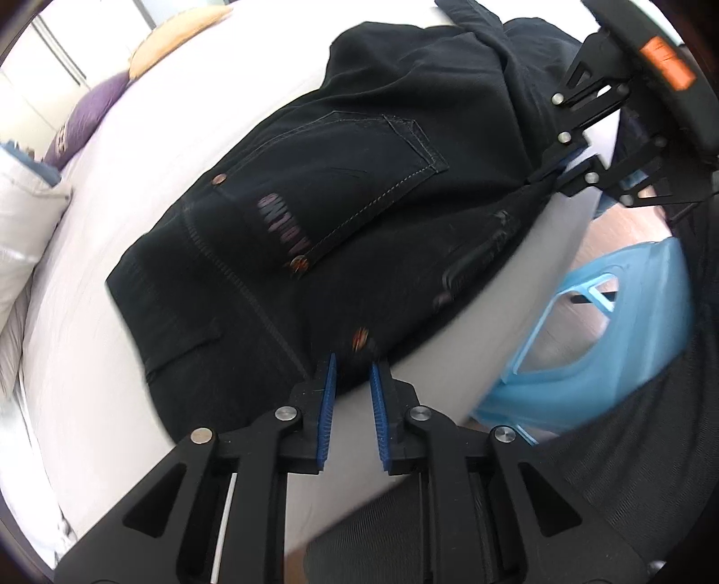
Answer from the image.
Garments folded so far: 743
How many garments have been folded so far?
743 garments

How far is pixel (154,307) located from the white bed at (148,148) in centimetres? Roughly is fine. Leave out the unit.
31

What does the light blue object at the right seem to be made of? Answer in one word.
Plastic

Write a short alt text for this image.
Robot gripper facing dark clothing laid on a pale cushioned surface.

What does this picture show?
A black garment with a stitched pocket and copper-coloured buttons lies on a white padded surface, with black gripper jaws in front of it and a light blue plastic object below at the right.

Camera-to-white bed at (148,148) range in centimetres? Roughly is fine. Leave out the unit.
28

